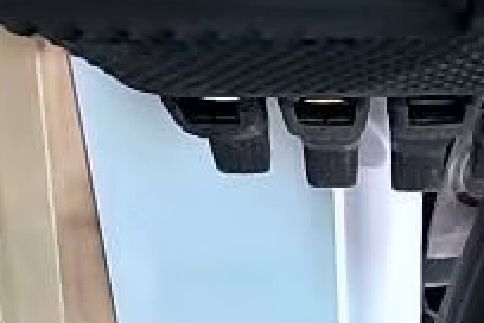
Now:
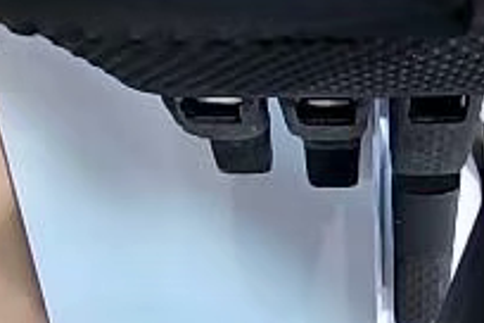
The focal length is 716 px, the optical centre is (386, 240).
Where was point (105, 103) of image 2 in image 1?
hidden
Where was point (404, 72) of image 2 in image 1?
on the gripper
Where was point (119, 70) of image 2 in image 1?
on the gripper
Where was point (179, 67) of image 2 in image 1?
on the gripper
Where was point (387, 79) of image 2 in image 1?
on the gripper
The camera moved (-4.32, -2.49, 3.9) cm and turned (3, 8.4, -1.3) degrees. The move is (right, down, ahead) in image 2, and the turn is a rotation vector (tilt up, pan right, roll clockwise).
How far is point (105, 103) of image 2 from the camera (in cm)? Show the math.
In image 1: hidden, so can't triangulate
Estimated depth: about 29.6 cm
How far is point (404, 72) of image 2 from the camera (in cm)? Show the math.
In image 1: it moves with the camera, so can't triangulate
Estimated depth: about 8.3 cm
